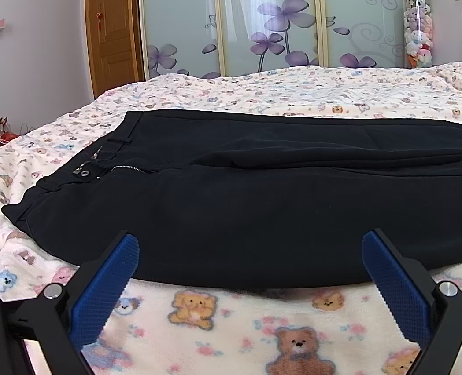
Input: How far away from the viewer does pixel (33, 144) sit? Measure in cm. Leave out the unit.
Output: 49.0
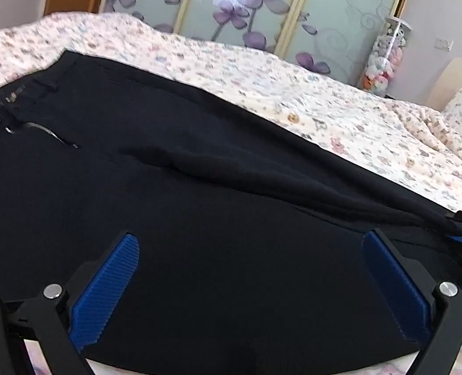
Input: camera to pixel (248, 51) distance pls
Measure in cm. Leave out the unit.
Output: 114.2
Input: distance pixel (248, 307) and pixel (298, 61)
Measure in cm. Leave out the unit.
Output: 223.7
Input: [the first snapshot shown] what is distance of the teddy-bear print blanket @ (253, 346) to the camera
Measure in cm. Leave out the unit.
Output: 13.3
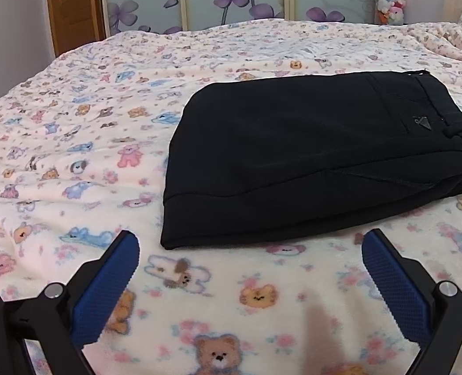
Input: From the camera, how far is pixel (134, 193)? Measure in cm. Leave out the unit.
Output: 24.2
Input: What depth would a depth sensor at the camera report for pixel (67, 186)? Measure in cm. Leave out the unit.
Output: 25.8
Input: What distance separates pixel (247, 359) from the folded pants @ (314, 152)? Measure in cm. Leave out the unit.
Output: 16.5
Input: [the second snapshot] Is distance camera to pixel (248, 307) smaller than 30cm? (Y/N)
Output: Y
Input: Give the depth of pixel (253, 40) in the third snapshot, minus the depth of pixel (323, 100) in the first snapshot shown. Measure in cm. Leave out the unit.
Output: 19.6
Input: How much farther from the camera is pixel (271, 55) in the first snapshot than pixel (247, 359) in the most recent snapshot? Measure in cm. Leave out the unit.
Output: 192.5
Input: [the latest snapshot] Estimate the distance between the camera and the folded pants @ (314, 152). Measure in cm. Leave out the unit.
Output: 21.6
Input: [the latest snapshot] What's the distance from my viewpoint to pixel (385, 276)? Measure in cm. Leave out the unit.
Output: 8.5
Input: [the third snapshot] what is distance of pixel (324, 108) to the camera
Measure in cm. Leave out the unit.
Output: 26.1
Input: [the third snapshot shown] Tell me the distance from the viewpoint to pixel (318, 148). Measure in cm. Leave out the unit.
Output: 22.1
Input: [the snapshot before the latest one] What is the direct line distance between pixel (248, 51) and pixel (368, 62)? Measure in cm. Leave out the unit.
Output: 129.9
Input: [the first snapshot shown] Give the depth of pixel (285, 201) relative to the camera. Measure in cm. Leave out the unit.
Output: 24.8
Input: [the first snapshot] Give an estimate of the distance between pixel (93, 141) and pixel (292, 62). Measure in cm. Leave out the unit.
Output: 197.8
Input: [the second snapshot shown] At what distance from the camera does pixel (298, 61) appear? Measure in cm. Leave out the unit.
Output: 202.3
